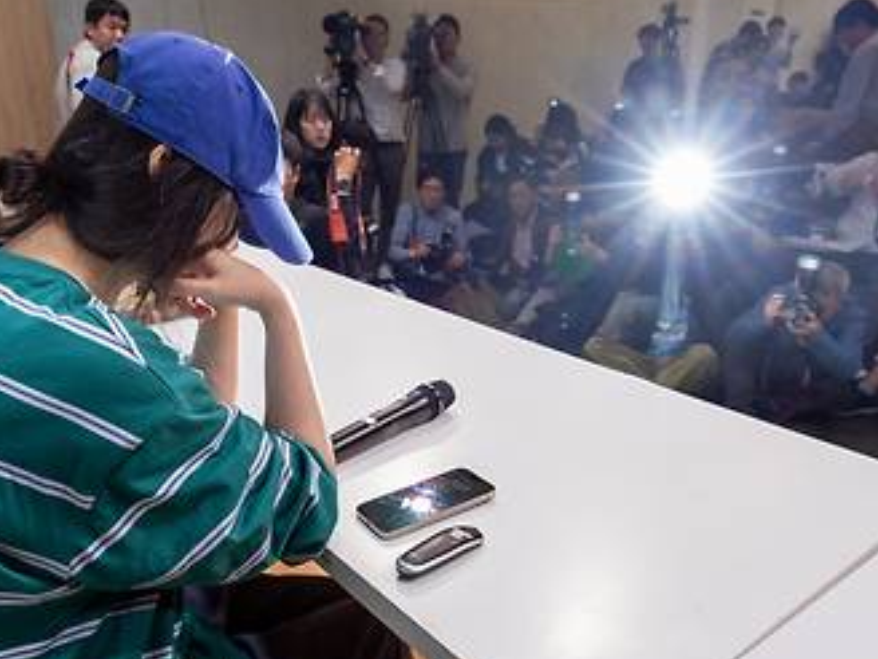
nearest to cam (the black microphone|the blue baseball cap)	The blue baseball cap.
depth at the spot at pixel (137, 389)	76.3 cm.
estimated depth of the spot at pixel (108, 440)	75.1 cm.
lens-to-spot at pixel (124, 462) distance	75.6 cm.
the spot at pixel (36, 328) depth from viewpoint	76.2 cm.
